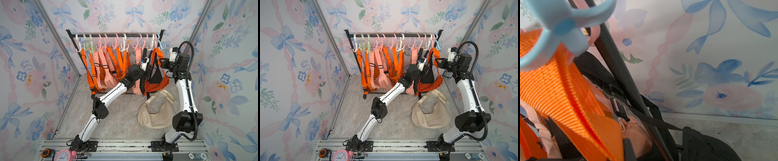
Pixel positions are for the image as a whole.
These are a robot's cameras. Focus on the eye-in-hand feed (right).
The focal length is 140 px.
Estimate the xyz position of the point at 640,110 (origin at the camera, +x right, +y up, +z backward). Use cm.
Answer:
(-1.1, -3.2, -16.2)

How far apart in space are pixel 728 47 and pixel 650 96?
31.0cm

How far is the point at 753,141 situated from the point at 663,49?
353 mm

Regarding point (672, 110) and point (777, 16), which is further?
point (672, 110)

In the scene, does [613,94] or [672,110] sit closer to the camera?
[613,94]

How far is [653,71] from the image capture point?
0.463 m

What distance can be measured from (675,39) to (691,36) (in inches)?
1.56

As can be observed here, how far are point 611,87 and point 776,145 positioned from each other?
1.642 feet

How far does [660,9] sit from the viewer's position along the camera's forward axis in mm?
314

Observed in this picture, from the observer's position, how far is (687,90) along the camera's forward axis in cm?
49.1

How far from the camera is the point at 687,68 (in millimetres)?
426

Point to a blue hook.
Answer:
(556, 16)

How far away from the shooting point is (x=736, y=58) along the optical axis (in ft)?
1.222

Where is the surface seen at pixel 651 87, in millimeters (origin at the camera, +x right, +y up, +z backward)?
(4, -21, -523)

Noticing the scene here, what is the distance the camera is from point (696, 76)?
44.0cm

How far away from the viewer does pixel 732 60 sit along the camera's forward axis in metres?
0.380

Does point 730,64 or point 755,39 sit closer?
point 755,39

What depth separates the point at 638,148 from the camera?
0.387 m
